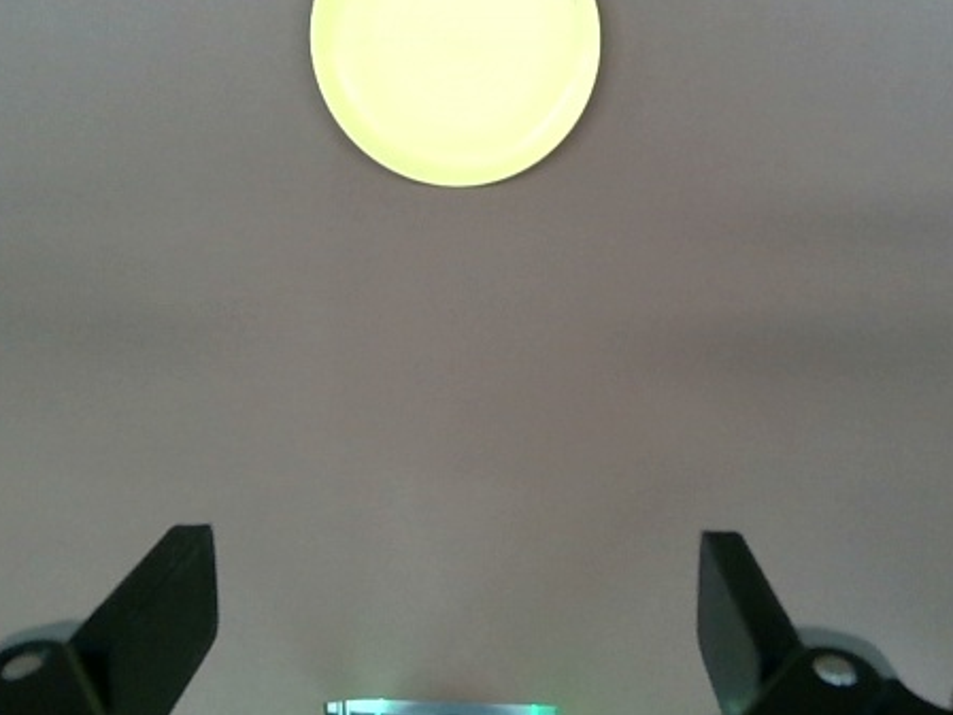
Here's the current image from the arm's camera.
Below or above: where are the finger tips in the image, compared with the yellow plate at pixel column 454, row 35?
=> Below
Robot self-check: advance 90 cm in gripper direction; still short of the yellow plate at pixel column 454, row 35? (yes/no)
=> No
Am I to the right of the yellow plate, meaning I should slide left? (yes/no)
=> Yes
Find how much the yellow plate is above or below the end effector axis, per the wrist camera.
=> Up: 15.7 cm
